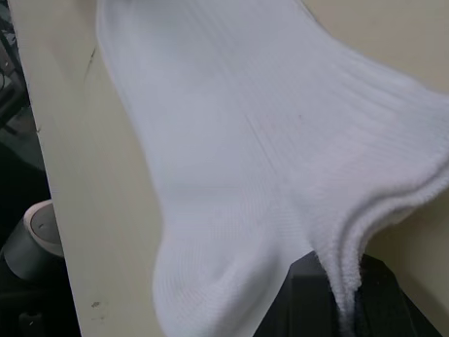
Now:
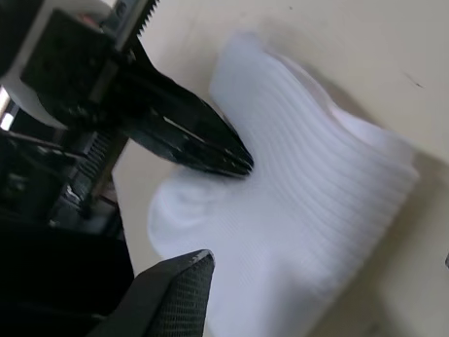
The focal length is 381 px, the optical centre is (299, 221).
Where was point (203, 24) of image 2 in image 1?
out of view
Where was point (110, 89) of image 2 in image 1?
out of view
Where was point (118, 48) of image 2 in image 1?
out of view
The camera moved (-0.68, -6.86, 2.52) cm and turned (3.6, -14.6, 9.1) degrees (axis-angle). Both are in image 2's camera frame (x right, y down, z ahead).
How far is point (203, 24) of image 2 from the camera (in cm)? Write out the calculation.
Match in image 1: out of view, so can't triangulate
Estimated depth ≈ 26.9 cm
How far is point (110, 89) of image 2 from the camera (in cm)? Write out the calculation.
Match in image 1: out of view, so can't triangulate
Estimated depth ≈ 16.2 cm
